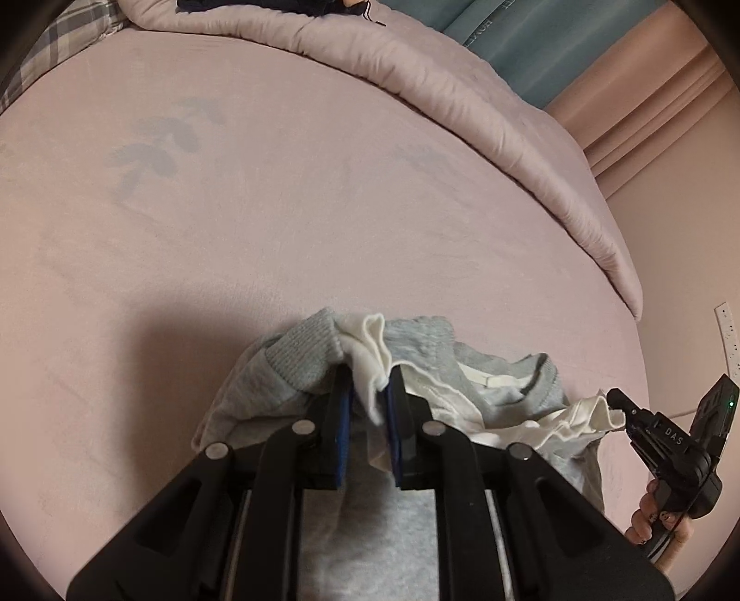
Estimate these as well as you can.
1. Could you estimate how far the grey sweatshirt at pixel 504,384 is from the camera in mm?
201 mm
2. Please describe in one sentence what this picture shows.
A black gripper is positioned over a grey sweatshirt on a pink bed, while a hand at the right holds another black gripper device.
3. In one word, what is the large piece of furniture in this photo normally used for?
Sleeping
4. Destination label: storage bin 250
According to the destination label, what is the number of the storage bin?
The storage bin number is 250.
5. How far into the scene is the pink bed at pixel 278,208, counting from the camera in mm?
181 mm
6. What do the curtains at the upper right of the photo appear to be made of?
The curtains appear to be made of fabric.
